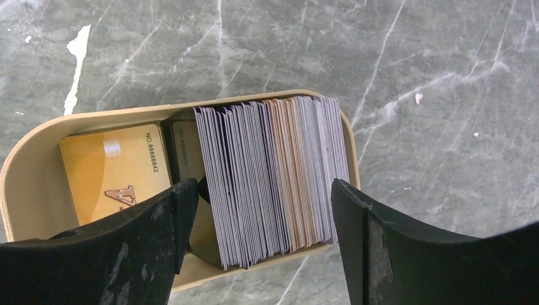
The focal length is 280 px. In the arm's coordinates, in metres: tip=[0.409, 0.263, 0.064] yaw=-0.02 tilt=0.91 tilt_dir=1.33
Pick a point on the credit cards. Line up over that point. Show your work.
Credit cards: pixel (273, 178)
Spot straight below the gripper: (263, 185)
Gap right in the image ≈ 0.005 m
Gap up in the image ≈ 0.003 m
Image right, in the arm's axes = (cos(yaw), sin(yaw)) = (cos(-0.02), sin(-0.02)) = (1.000, -0.020)
Image up, in the arm's axes = (-sin(yaw), cos(yaw)) = (0.020, 1.000)
Move = gap right * image right + gap up * image up = 0.005 * (1.000, -0.020) + 0.003 * (0.020, 1.000) = (0.005, 0.003) m
Target = tip + move = (0.409, 0.263) + (0.005, 0.003) = (0.414, 0.266) m
Length of the move = sqrt(0.005^2 + 0.003^2) = 0.006 m
Lined up before moving (within 0.02 m)? 0.006 < 0.02, so yes
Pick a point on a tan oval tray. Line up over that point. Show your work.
Tan oval tray: pixel (32, 191)
Spot straight below the gripper: (263, 185)
Gap right in the image ≈ -0.117 m
Gap up in the image ≈ -0.003 m
Image right, in the arm's axes = (cos(yaw), sin(yaw)) = (cos(-0.02), sin(-0.02)) = (1.000, -0.020)
Image up, in the arm's axes = (-sin(yaw), cos(yaw)) = (0.020, 1.000)
Move = gap right * image right + gap up * image up = -0.117 * (1.000, -0.020) + (-0.003) * (0.020, 1.000) = (-0.117, -0.001) m
Target = tip + move = (0.409, 0.263) + (-0.117, -0.001) = (0.292, 0.262) m
Length of the move = sqrt((-0.117)^2 + (-0.001)^2) = 0.117 m
Lined up before moving (within 0.02 m)? 0.117 >= 0.02, so no
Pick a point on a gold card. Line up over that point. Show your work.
Gold card: pixel (115, 168)
Spot straight below the gripper: (263, 185)
Gap right in the image ≈ -0.083 m
Gap up in the image ≈ 0.008 m
Image right, in the arm's axes = (cos(yaw), sin(yaw)) = (cos(-0.02), sin(-0.02)) = (1.000, -0.020)
Image up, in the arm's axes = (-sin(yaw), cos(yaw)) = (0.020, 1.000)
Move = gap right * image right + gap up * image up = -0.083 * (1.000, -0.020) + 0.008 * (0.020, 1.000) = (-0.083, 0.010) m
Target = tip + move = (0.409, 0.263) + (-0.083, 0.010) = (0.326, 0.273) m
Length of the move = sqrt((-0.083)^2 + 0.010^2) = 0.084 m
Lined up before moving (within 0.02 m)? 0.084 >= 0.02, so no
